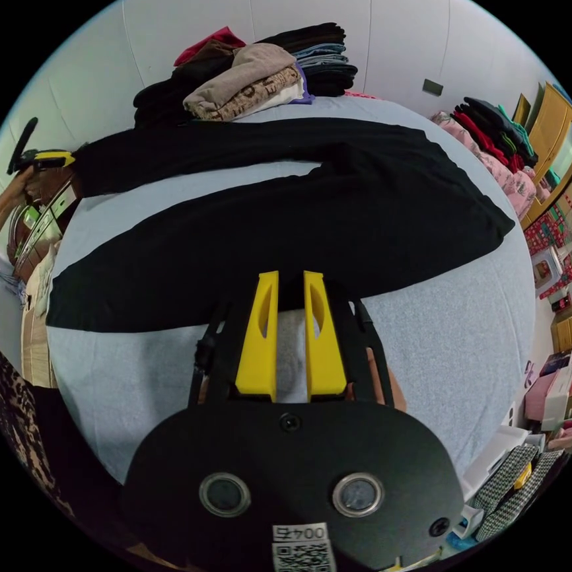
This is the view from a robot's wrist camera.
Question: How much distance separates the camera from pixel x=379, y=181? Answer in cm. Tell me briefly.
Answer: The camera is 22.0 cm from pixel x=379, y=181.

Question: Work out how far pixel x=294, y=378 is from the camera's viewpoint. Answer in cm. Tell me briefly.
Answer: Close to 16.7 cm.

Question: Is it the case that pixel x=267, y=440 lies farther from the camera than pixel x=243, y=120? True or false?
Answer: False.

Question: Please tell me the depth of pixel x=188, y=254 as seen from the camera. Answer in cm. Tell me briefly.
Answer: About 22.2 cm from the camera.

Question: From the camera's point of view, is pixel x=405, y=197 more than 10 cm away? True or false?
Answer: True.

